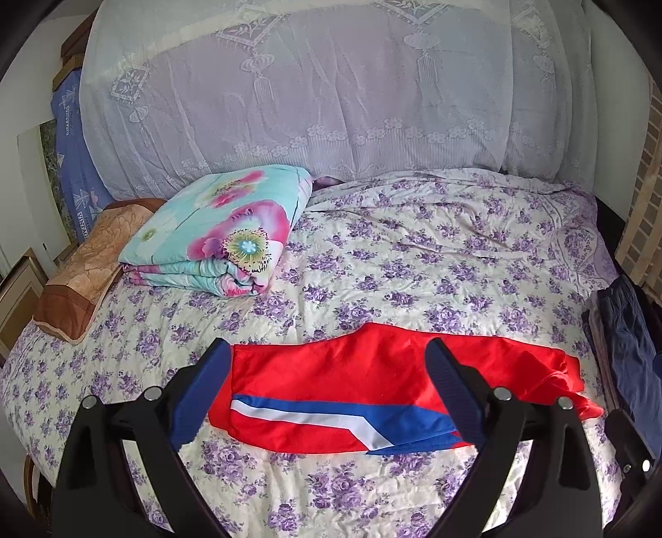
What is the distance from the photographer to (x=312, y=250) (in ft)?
1.935

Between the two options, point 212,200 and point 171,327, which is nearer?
point 171,327

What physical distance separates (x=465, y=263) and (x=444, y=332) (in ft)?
0.720

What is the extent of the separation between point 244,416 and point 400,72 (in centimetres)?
78.7

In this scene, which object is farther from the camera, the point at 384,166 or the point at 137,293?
the point at 384,166

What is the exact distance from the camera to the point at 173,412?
61mm

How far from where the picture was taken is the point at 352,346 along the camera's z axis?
37.2cm

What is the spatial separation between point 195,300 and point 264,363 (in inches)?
9.52

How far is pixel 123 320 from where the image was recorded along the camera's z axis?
42.4cm

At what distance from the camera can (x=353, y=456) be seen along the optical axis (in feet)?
0.858

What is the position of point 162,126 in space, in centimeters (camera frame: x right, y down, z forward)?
(-53.5, -47.3, 59.7)

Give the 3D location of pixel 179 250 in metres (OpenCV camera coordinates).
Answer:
(-0.302, -0.046, 0.457)

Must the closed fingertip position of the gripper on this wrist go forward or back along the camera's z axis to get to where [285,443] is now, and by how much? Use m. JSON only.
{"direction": "forward", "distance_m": 0.133}

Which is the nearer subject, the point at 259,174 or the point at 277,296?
the point at 277,296

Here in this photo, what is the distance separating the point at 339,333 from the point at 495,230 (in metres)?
0.484

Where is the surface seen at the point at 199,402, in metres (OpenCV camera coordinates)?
(-0.048, 0.049, 0.078)

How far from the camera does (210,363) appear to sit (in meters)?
0.092

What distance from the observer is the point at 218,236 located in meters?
0.461

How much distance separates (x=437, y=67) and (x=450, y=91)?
74 millimetres

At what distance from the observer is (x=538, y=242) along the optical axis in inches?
19.82

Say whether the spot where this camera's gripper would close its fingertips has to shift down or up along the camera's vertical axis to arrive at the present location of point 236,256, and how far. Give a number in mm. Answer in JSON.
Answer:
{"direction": "up", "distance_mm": 62}

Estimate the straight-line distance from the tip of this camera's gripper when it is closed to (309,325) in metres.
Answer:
0.305

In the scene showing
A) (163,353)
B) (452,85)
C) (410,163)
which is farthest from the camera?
(410,163)

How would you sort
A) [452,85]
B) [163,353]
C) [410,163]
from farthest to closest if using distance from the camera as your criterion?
[410,163] → [452,85] → [163,353]

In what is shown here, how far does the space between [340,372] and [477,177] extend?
24.19 inches

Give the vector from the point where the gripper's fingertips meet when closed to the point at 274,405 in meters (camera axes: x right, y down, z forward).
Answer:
(-0.072, 0.145, 0.175)

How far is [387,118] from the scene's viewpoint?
0.578 metres
